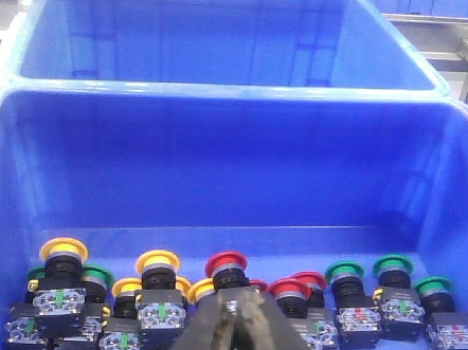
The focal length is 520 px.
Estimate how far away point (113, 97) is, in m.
0.45
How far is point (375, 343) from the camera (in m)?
0.46
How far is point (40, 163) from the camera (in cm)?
48.2
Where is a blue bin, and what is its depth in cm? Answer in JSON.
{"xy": [99, 30], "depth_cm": 73.1}
